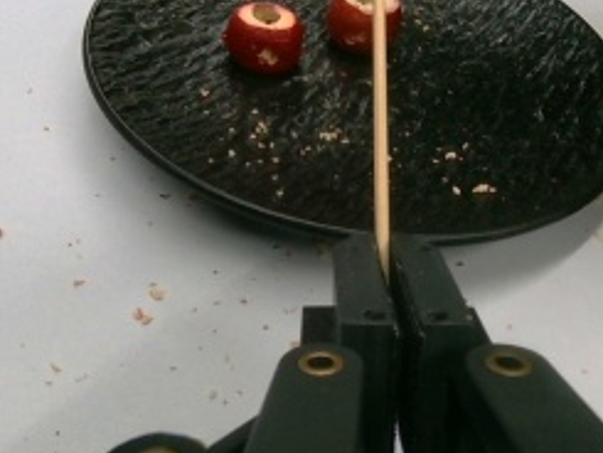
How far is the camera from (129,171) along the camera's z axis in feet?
0.604

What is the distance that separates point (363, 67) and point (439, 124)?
44 mm

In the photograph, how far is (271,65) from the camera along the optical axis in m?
0.206

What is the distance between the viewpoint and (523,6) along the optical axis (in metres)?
0.249

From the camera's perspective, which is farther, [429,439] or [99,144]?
[99,144]

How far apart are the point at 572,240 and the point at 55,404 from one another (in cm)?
16.7

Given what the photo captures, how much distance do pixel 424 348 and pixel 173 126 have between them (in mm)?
125

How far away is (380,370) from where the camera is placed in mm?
76

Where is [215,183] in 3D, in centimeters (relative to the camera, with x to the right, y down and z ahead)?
(-2.4, -1.2, 15.3)

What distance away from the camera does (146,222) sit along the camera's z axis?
17.1 cm

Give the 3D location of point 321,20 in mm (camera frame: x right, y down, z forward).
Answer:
(9, -91, 241)

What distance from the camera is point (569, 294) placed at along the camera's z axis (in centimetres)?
16.5

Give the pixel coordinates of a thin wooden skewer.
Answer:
[377, 102]

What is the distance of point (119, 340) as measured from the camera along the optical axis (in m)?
0.143

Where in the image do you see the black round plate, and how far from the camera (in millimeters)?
(518, 126), 200 millimeters

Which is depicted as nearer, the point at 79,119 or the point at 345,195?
the point at 345,195

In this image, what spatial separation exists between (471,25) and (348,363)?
221mm

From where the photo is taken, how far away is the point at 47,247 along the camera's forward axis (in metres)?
0.161

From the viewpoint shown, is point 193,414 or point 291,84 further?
point 291,84
